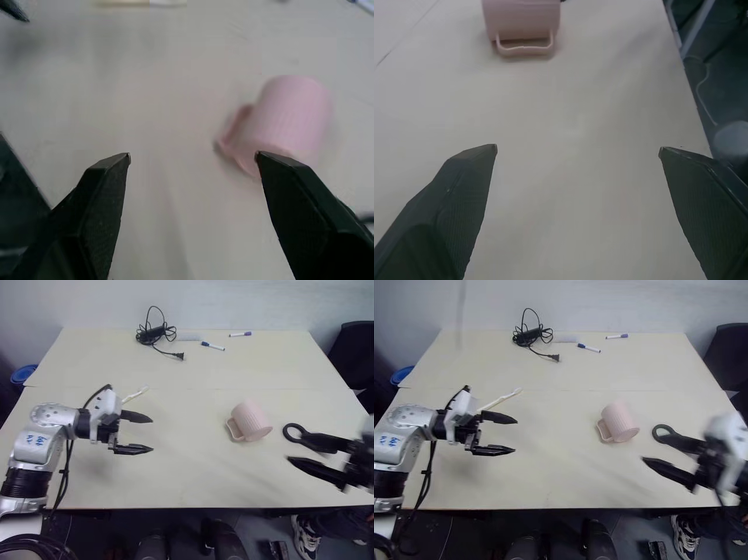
Which is the more faraway one, the surface at 664,156 or the surface at 438,192?
=> The surface at 664,156.
Which is the more faraway one, the surface at 667,21 or the surface at 737,234?
=> The surface at 667,21.
Need depth of the surface at 730,185 from the camera.
=> About 65 mm.
What's the distance from my viewpoint to the surface at 717,183?
=> About 66 mm.
